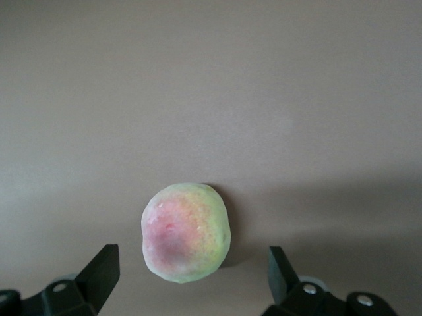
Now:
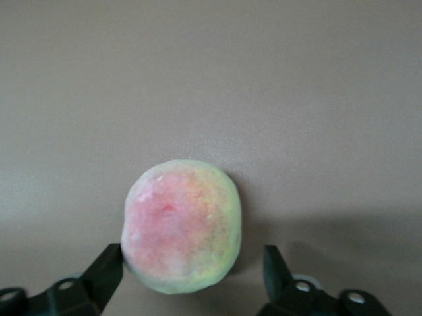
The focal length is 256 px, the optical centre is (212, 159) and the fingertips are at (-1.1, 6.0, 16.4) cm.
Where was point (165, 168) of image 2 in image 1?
[164, 195]
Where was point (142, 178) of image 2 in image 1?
[149, 204]
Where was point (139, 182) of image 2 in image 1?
[147, 208]
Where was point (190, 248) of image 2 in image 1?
[188, 252]
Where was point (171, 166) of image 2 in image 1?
[168, 194]
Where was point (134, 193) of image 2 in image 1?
[145, 217]
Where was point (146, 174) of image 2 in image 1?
[151, 201]
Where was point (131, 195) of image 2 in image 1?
[144, 219]
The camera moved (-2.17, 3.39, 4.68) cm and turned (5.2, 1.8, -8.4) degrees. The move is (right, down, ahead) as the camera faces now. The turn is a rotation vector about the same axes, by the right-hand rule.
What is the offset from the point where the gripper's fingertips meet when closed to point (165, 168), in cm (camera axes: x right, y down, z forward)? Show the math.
Same point in image 1: (164, 195)
Lens distortion: small
Corrected for the turn = (164, 195) rotated by (-5.2, -1.8, 8.4) degrees = (148, 211)
Disparity in y = 211 - 168 = 43 px
Pixels from centre = 211 - 159 = 52 px
Depth = (focal length * move down - pixels from centre * move ahead) / disparity = (256 * 3.39 - 52 * 4.68) / 43 = (867.84 - 243.36) / 43 = 624.48 / 43 = 14.5 cm
Right of the camera = (x - centre x) * depth / focal length = (165 - 212) * 14.5 / 256 = -2.7 cm
Down from the camera = (y - centre y) * depth / focal length = (168 - 159) * 14.5 / 256 = 0.5 cm
Offset = (right, down, depth) - fingertips = (-2.7, 0.5, 14.5) - (-1.1, 6.0, 16.4) = (-1.6, -5.5, -1.9) cm
Is that point where the fingertips would close? no
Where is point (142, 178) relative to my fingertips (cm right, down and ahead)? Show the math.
Same point in image 1: (149, 204)
Lens distortion: small
Corrected for the turn = (149, 204) rotated by (-5.2, -1.8, 8.4) degrees = (131, 218)
Disparity in y = 218 - 178 = 40 px
Pixels from centre = 218 - 159 = 59 px
Depth = (focal length * move down - pixels from centre * move ahead) / disparity = (256 * 3.39 - 59 * 4.68) / 40 = (867.84 - 276.12) / 40 = 591.72 / 40 = 14.8 cm
Right of the camera = (x - centre x) * depth / focal length = (142 - 212) * 14.8 / 256 = -4.0 cm
Down from the camera = (y - centre y) * depth / focal length = (178 - 159) * 14.8 / 256 = 1.1 cm
Offset = (right, down, depth) - fingertips = (-4.0, 1.1, 14.8) - (-1.1, 6.0, 16.4) = (-2.9, -4.9, -1.6) cm
Is that point where the fingertips would close? no
